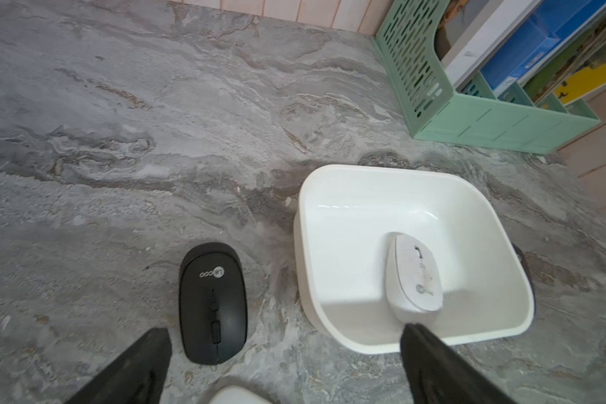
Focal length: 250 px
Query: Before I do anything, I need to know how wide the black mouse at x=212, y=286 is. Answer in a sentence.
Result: In reality, the black mouse at x=212, y=286 is 0.055m wide.
